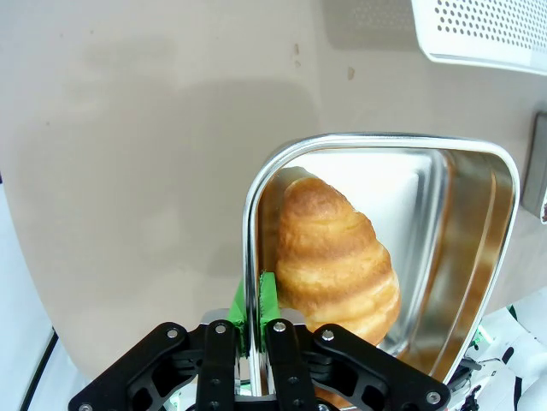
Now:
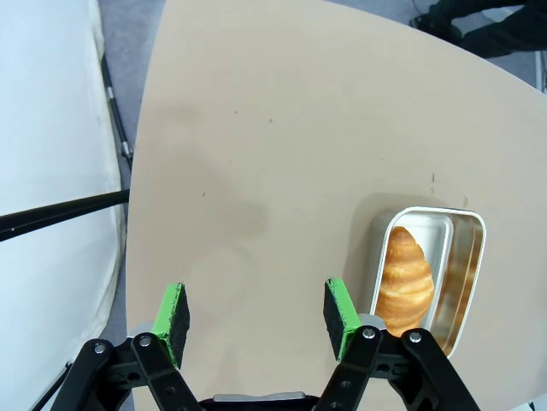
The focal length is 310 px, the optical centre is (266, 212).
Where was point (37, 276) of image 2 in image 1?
out of view
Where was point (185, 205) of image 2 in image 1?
[34, 140]
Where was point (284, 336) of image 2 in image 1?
[160, 253]
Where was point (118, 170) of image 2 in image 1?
hidden
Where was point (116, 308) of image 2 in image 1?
hidden
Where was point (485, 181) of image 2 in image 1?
[376, 46]
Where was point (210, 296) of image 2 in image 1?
[79, 223]
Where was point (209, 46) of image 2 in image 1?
out of view
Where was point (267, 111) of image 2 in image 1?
[88, 24]
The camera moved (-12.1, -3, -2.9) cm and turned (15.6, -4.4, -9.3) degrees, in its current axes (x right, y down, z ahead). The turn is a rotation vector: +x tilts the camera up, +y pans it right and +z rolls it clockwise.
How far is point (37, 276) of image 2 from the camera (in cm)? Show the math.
Same point in image 1: out of view, so can't triangulate
Estimated depth ≈ 80.2 cm
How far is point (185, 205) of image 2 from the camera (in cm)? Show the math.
Same point in image 1: (34, 140)
Lens distortion: too large to triangulate
Estimated depth ≈ 30.5 cm
